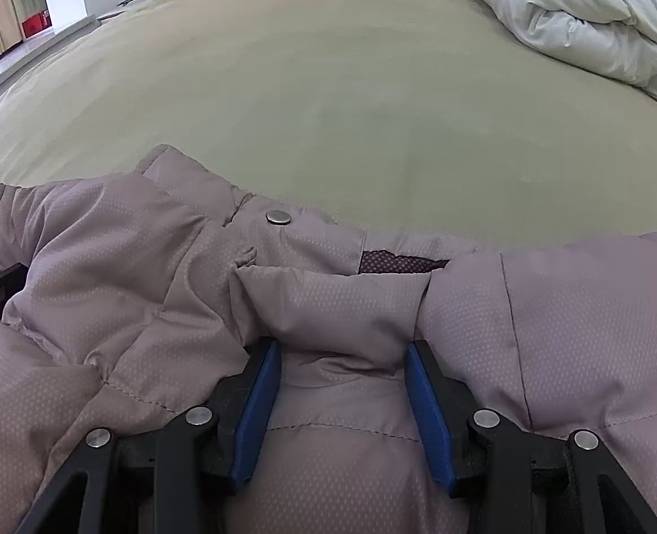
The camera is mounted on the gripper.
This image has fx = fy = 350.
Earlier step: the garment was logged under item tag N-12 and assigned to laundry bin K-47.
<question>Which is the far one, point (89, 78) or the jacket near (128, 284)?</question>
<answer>point (89, 78)</answer>
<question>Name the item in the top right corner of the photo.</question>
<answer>It is a bunched-up white piece of bedding, like a duvet.</answer>
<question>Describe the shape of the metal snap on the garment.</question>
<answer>The metal snap is round.</answer>
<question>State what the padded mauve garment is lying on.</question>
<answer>The garment is lying on a bed with a pale green sheet.</answer>
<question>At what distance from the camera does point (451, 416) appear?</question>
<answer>roughly 81 mm</answer>
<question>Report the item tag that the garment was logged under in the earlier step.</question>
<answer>The garment was logged under item tag N-12.</answer>
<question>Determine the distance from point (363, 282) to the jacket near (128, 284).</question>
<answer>roughly 91 mm</answer>
